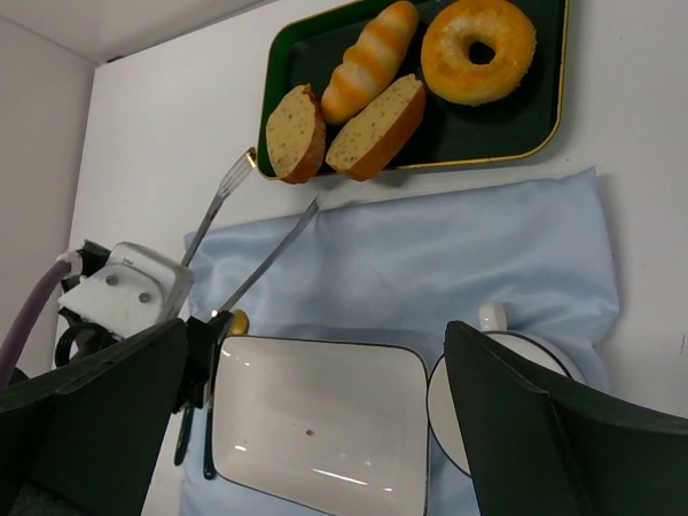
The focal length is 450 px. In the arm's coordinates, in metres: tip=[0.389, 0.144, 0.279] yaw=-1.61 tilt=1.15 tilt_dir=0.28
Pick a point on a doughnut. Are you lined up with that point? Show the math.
Doughnut: at (495, 23)
Where the gripper would land, going straight down: (511, 343)
Error right in the picture ~ 0.016 m, ignoring height (the point only appears left of the landing spot because of the viewpoint)
Error up in the picture ~ 0.247 m
Picture right, in the arm's axes = (cos(yaw), sin(yaw)) = (cos(-1.61), sin(-1.61)) = (-0.039, -0.999)
Picture up, in the arm's axes = (-sin(yaw), cos(yaw)) = (0.999, -0.039)
Move = error right * picture right + error up * picture up = 0.016 * (-0.039, -0.999) + 0.247 * (0.999, -0.039) = (0.246, -0.026) m
Target = tip + move = (0.389, 0.144) + (0.246, -0.026) = (0.635, 0.118) m
Length of the move = sqrt(0.246**2 + (-0.026)**2) = 0.247 m
Lined up (within 0.02 m)? 0.247 >= 0.02, so no
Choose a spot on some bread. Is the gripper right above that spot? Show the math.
Bread: at (378, 132)
Where the gripper would land, going straight down: (511, 343)
Error right in the picture ~ -0.084 m
Error up in the picture ~ 0.178 m
Picture right, in the arm's axes = (cos(yaw), sin(yaw)) = (cos(-1.61), sin(-1.61)) = (-0.039, -0.999)
Picture up, in the arm's axes = (-sin(yaw), cos(yaw)) = (0.999, -0.039)
Move = error right * picture right + error up * picture up = -0.084 * (-0.039, -0.999) + 0.178 * (0.999, -0.039) = (0.181, 0.077) m
Target = tip + move = (0.389, 0.144) + (0.181, 0.077) = (0.570, 0.221) m
Length of the move = sqrt(0.181**2 + 0.077**2) = 0.197 m
Lined up (within 0.02 m)? 0.197 >= 0.02, so no
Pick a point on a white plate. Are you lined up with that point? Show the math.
White plate: at (322, 421)
Where the gripper would land, going straight down: (511, 343)
Error right in the picture ~ -0.180 m
Error up in the picture ~ -0.073 m
Picture right, in the arm's axes = (cos(yaw), sin(yaw)) = (cos(-1.61), sin(-1.61)) = (-0.039, -0.999)
Picture up, in the arm's axes = (-sin(yaw), cos(yaw)) = (0.999, -0.039)
Move = error right * picture right + error up * picture up = -0.180 * (-0.039, -0.999) + (-0.073) * (0.999, -0.039) = (-0.066, 0.183) m
Target = tip + move = (0.389, 0.144) + (-0.066, 0.183) = (0.323, 0.327) m
Length of the move = sqrt((-0.066)**2 + 0.183**2) = 0.195 m
Lined up (within 0.02 m)? 0.195 >= 0.02, so no
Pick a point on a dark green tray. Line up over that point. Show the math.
Dark green tray: at (510, 129)
Where the gripper would land, going straight down: (511, 343)
Error right in the picture ~ 0.012 m
Error up in the picture ~ 0.174 m
Picture right, in the arm's axes = (cos(yaw), sin(yaw)) = (cos(-1.61), sin(-1.61)) = (-0.039, -0.999)
Picture up, in the arm's axes = (-sin(yaw), cos(yaw)) = (0.999, -0.039)
Move = error right * picture right + error up * picture up = 0.012 * (-0.039, -0.999) + 0.174 * (0.999, -0.039) = (0.173, -0.019) m
Target = tip + move = (0.389, 0.144) + (0.173, -0.019) = (0.562, 0.125) m
Length of the move = sqrt(0.173**2 + (-0.019)**2) = 0.174 m
Lined up before the move (within 0.02 m)? 0.174 >= 0.02, so no
